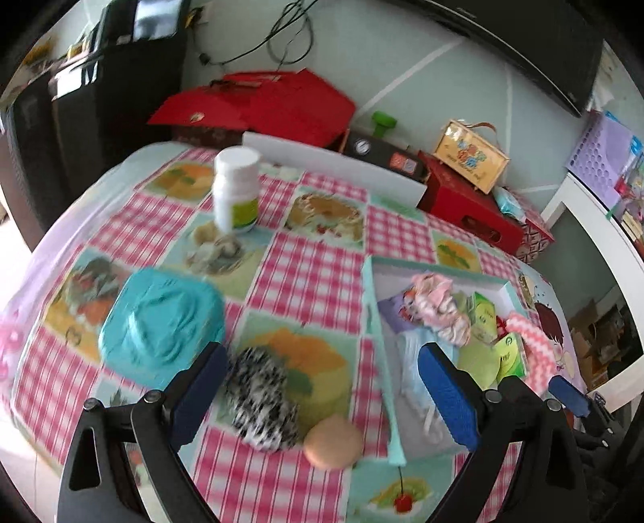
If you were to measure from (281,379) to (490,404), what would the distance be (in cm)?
15.1

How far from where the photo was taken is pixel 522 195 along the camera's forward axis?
0.656 meters

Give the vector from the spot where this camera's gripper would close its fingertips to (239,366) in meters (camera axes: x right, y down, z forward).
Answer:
(-0.065, 0.037, 0.050)

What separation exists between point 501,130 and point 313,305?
817 mm

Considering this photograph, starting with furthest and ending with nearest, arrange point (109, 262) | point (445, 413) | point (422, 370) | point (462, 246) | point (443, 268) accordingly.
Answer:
point (462, 246)
point (443, 268)
point (109, 262)
point (422, 370)
point (445, 413)

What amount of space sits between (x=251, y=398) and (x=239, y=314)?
0.316 ft

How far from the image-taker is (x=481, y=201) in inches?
20.49

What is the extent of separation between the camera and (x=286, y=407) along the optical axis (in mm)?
162

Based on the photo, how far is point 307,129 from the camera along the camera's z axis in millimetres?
424

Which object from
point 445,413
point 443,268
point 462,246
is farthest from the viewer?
point 462,246

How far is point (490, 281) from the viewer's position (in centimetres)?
34.4

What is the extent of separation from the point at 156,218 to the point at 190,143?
44.5cm

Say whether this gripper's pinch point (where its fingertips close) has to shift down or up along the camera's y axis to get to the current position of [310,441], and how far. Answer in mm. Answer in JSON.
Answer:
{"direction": "down", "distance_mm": 97}

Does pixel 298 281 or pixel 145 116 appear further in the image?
pixel 145 116

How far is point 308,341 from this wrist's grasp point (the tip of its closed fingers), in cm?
10.8

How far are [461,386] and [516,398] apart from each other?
0.237ft

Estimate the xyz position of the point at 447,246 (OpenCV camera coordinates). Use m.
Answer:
(0.226, -0.055, 0.399)

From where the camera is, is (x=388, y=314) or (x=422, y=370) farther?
(x=388, y=314)

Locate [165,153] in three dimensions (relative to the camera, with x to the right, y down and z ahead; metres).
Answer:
(-0.307, -0.243, 0.374)

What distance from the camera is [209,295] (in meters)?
0.145

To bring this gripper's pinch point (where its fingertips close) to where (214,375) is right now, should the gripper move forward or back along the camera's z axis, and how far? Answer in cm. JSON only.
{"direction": "back", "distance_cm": 3.8}

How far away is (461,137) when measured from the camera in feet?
1.689

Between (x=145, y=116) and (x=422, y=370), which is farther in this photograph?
(x=145, y=116)

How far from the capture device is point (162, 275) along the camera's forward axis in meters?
0.143

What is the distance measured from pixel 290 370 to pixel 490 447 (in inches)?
7.35

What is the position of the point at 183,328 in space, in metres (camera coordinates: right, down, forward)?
(-0.081, 0.030, 0.127)

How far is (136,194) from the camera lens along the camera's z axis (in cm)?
28.9
